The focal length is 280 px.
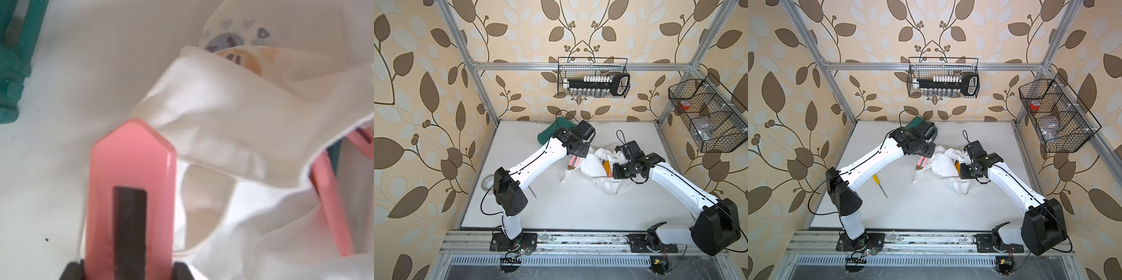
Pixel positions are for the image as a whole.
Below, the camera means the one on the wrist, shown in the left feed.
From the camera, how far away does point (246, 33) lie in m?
0.290

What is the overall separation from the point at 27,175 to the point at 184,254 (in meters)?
0.190

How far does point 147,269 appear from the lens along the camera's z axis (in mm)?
83

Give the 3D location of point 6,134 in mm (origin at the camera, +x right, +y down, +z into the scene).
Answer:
(-200, -5, 278)

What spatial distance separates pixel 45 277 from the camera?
285 millimetres

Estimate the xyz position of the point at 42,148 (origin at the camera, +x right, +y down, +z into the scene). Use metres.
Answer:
(-0.159, 0.009, 0.285)

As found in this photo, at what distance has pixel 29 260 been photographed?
0.925 feet

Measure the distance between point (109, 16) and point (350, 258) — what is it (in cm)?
29.2

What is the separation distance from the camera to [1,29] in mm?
257

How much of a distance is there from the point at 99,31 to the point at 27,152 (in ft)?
0.495

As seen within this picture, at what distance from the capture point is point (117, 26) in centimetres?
30.0

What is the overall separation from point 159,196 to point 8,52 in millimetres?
238

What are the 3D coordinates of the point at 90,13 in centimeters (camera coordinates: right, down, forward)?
(-10.9, -13.4, 29.5)

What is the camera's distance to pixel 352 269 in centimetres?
22.0

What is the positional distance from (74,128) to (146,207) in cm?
23.9

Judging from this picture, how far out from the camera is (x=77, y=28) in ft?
0.959

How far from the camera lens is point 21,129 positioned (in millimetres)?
281
